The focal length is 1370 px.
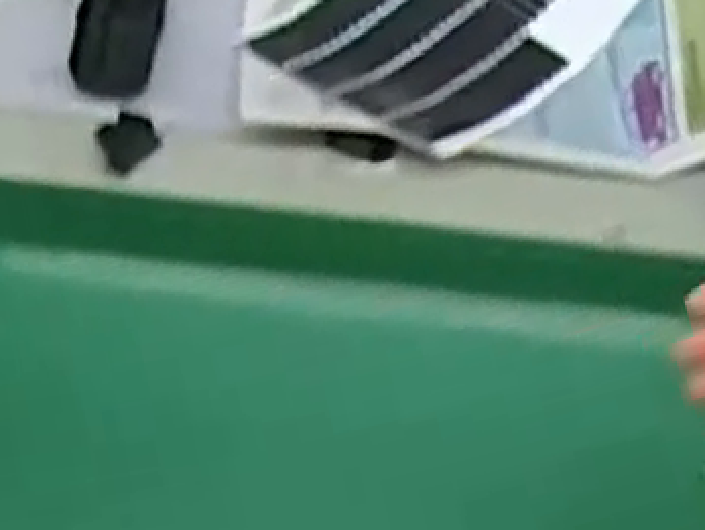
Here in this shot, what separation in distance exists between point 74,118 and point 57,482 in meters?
0.217

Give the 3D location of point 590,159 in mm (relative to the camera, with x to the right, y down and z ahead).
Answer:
(145, -64, 848)

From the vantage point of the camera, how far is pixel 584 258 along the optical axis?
31.64 inches

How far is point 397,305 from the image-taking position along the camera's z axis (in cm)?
83.4

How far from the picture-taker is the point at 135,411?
82.1cm

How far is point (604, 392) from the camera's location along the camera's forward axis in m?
0.803

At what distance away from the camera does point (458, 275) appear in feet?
2.709

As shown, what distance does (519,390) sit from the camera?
82.0 centimetres

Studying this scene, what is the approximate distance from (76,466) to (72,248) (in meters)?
0.130

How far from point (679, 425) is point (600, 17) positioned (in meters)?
0.278

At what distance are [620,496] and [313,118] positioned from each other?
11.28 inches

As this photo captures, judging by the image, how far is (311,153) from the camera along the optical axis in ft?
2.736

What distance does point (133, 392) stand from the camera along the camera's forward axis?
32.35 inches

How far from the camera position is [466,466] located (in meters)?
0.826

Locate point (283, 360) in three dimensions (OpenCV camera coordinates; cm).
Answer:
(-4.2, 5.9, 83.6)

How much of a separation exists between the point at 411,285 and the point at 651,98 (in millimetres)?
194

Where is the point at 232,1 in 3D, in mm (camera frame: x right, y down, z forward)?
(-78, -171, 897)

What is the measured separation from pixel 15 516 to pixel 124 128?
239 millimetres
